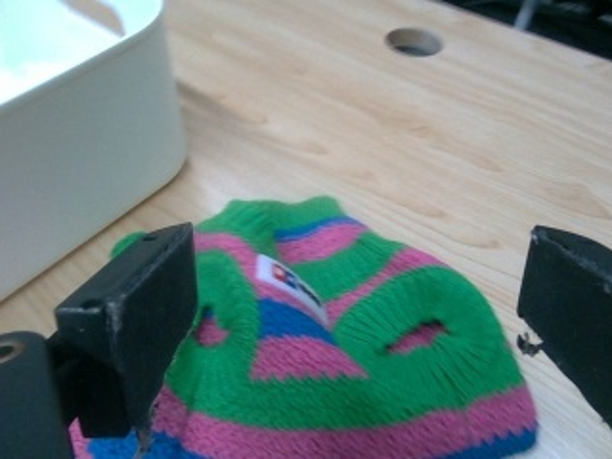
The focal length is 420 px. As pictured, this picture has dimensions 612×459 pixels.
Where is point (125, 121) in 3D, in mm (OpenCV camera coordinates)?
(-84, -50, 194)

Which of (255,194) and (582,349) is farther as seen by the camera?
(255,194)

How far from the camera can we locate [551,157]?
0.28m

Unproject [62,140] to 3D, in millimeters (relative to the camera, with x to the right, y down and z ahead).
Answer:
(-101, -37, 173)

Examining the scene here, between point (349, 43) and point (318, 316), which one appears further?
point (349, 43)

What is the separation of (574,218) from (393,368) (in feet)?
0.54

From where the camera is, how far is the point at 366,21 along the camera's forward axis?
38.2 centimetres

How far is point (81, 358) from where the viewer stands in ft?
0.21

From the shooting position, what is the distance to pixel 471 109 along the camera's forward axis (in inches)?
11.99

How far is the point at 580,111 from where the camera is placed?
0.31 m

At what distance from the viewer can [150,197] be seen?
0.24m

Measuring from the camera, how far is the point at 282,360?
0.474 feet

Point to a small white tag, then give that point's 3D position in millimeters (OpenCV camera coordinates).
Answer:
(289, 285), at (-6, 22, 166)

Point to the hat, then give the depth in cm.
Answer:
(343, 352), 15.2 cm

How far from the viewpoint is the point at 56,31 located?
28.4cm

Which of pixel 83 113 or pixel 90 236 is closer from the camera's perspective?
pixel 83 113

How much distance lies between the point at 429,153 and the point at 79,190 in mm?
205

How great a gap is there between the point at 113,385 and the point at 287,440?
84 millimetres

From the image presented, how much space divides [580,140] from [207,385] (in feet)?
0.96
